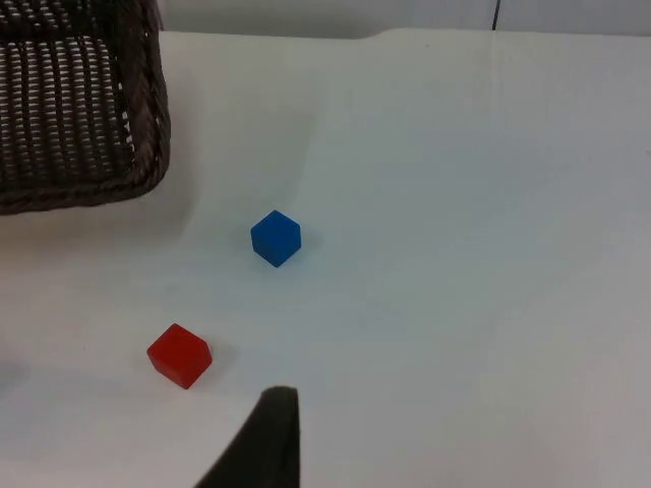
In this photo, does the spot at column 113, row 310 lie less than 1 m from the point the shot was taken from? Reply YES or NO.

YES.

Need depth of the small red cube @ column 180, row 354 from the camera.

0.424 m.

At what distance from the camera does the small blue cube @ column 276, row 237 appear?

0.492 m.

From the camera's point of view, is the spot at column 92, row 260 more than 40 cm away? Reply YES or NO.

YES.

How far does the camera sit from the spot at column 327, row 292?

0.490 m.

